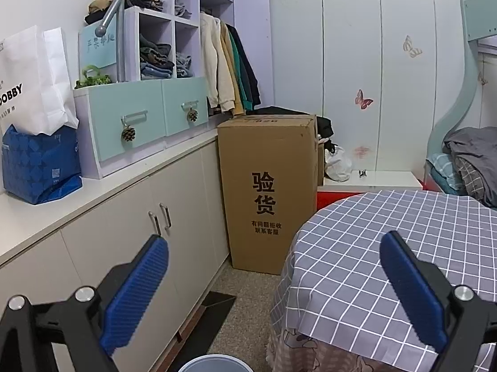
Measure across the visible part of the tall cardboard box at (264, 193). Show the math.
True size ≈ 46.3 cm
Edges: (223, 197), (316, 190)
Size in pixels = sqrt((316 - 223)^2 + (197 - 190)^2) = 93 px
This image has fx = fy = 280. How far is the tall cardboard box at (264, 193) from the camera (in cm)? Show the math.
Depth = focal length * true size / size in pixels = 280 * 46.3 / 93 = 139.4 cm
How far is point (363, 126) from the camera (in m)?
1.82
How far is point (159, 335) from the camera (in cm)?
82.8
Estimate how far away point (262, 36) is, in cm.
172.9
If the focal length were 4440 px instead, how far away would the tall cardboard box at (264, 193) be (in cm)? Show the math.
Depth = focal length * true size / size in pixels = 4440 * 46.3 / 93 = 2210.5 cm
